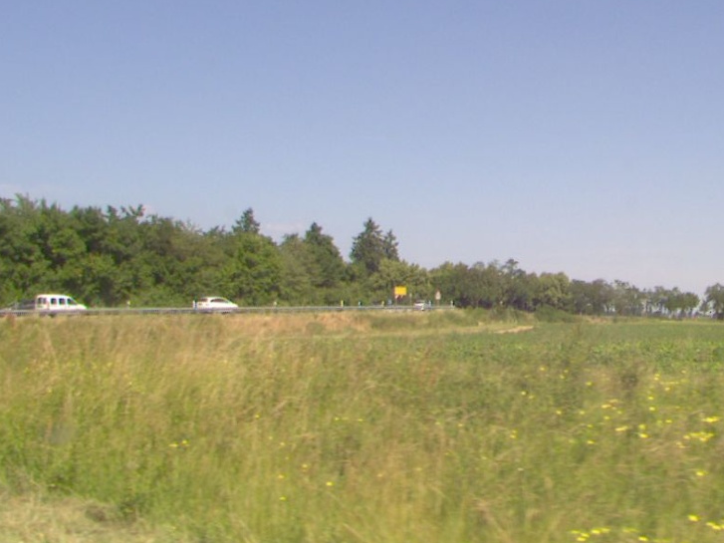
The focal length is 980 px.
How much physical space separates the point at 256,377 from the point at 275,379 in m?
0.31

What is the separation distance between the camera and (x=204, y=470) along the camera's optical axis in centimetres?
821

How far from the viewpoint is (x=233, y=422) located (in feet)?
30.2

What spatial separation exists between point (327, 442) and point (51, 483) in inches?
90.8

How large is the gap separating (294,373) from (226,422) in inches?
57.8

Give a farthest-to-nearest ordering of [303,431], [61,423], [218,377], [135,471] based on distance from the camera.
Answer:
1. [218,377]
2. [61,423]
3. [303,431]
4. [135,471]

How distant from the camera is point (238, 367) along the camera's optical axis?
11.6 m

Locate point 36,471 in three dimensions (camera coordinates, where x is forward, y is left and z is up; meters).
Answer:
(9.06, 2.71, -1.66)

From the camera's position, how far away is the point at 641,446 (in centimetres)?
716

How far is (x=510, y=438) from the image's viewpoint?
26.5ft

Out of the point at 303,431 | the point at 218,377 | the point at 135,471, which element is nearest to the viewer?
the point at 135,471

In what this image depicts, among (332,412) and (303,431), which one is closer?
(303,431)

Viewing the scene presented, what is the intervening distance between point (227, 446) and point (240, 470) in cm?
50

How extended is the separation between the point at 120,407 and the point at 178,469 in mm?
2013

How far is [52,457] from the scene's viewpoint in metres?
9.30

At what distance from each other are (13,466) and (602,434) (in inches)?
199

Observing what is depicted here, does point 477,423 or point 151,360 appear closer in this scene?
point 477,423

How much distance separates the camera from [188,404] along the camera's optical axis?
32.1 feet

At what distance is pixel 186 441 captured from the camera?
30.0 ft

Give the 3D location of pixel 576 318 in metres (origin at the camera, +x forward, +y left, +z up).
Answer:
(23.68, -5.31, -1.12)

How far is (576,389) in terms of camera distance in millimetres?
9659

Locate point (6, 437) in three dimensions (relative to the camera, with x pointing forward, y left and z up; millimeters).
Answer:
(9636, 3130, -1453)
